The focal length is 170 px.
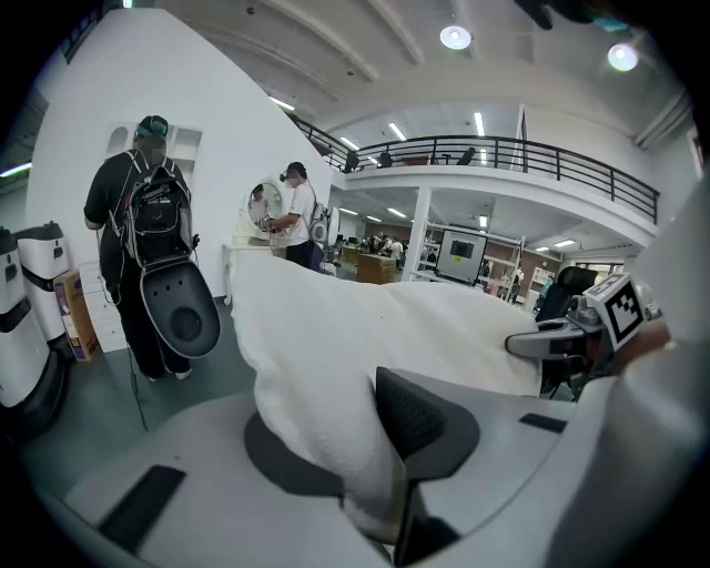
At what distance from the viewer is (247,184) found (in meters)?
1.575

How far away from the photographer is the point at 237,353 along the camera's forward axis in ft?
3.698

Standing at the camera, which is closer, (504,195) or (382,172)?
(504,195)

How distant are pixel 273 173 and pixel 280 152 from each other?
30.7cm

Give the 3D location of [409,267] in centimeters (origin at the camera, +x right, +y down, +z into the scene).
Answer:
(113.3, -38.4, 354.8)

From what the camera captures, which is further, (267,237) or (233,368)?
(267,237)

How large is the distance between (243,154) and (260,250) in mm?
1163

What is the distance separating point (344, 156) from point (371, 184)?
160.6 centimetres

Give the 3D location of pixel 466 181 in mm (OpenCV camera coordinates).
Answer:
(2091, -2012, 2594)

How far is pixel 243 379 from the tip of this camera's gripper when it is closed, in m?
1.267

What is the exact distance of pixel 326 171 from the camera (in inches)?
92.85

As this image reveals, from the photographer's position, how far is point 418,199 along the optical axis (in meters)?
3.232

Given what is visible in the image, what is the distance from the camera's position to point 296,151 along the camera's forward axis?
6.126 feet

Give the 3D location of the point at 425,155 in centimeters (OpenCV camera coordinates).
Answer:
(164.6, -316.7, 332.6)

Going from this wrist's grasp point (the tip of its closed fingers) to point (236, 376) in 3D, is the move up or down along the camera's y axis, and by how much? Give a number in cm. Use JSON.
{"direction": "down", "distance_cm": 57.5}

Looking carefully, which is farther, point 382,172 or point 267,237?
point 382,172

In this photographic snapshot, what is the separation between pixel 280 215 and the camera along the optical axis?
6.654 ft

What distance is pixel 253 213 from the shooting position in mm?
1747

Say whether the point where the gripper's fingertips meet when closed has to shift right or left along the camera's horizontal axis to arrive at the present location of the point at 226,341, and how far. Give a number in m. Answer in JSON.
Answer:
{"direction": "left", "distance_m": 1.154}

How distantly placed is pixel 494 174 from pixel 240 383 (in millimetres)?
4375

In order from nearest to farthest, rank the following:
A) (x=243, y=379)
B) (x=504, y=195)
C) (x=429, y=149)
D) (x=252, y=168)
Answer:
(x=243, y=379) < (x=252, y=168) < (x=504, y=195) < (x=429, y=149)

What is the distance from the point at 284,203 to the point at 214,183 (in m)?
0.905

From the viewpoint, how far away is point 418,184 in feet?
10.377

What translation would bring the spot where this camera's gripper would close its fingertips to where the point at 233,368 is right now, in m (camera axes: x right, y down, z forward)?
(-0.902, 0.548, 0.862)

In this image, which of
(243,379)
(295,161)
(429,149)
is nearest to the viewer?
(243,379)

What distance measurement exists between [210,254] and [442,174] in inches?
159.58

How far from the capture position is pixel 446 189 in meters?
2.940
